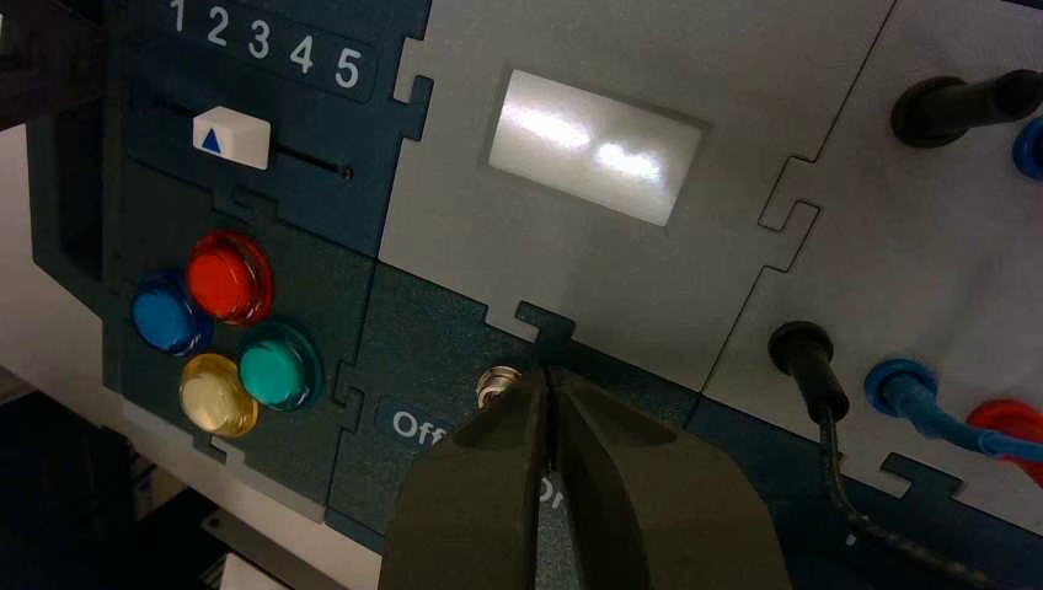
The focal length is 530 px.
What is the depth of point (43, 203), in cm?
19.4
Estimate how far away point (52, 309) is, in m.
0.33
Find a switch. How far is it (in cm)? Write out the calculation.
Position in the image: (229, 134)
Endpoints: (225, 159), (240, 113)
Size in the image = √((240 − 225)² + (159 − 113)²) = 48 px
Real size ≈ 1.4 cm
Depth = focal length × real size ÷ size in the image = 530 × 1.4 ÷ 48 = 15.5 cm
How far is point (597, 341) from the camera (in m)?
0.14
